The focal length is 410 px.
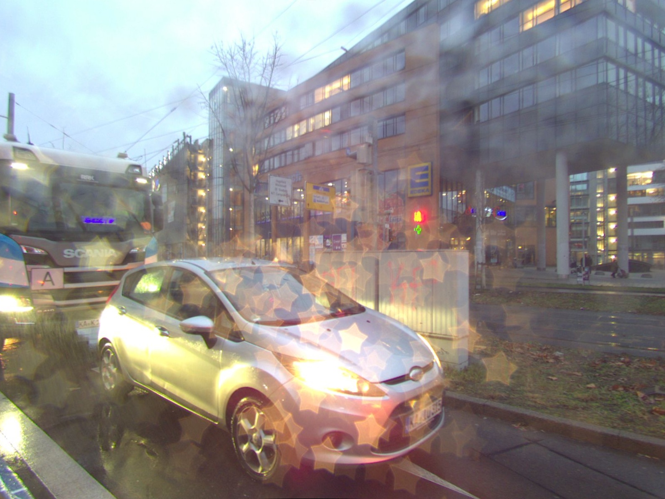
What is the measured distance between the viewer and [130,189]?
297 inches

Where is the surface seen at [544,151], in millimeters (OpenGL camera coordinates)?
(16993, 7605, -34098)

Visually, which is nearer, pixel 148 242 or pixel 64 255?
pixel 64 255

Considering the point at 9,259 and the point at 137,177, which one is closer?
the point at 9,259

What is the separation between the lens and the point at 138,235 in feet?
22.4

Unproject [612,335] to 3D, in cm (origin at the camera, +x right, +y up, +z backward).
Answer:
(569, -169, -870)

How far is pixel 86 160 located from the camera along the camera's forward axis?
624cm

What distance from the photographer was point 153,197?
7.32 metres

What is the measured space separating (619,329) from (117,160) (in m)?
10.6

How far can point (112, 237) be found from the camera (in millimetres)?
6240

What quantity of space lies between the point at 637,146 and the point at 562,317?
93.9ft

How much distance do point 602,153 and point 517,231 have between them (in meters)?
33.1

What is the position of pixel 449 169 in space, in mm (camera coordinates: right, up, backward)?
(11486, 7742, -41617)

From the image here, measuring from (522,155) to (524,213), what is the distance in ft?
119

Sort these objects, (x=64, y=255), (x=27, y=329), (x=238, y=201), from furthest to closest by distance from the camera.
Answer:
1. (x=238, y=201)
2. (x=64, y=255)
3. (x=27, y=329)

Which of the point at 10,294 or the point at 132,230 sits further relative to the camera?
the point at 132,230

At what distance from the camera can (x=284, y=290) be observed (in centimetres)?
433

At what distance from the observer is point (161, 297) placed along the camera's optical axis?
14.8 ft

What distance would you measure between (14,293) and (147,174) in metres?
2.68

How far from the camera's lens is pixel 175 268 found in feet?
12.5

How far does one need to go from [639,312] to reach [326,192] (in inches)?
958

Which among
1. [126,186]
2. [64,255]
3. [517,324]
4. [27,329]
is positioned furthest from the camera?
[517,324]

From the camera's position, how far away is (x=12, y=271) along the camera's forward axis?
17.8 ft
